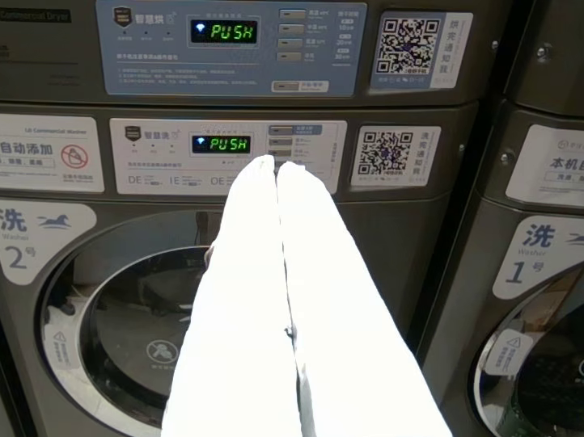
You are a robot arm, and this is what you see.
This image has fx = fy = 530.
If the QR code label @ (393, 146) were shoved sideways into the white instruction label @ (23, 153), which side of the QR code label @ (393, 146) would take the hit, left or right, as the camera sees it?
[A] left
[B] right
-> A
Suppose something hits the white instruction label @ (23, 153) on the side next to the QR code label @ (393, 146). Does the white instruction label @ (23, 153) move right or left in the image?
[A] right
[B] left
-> B
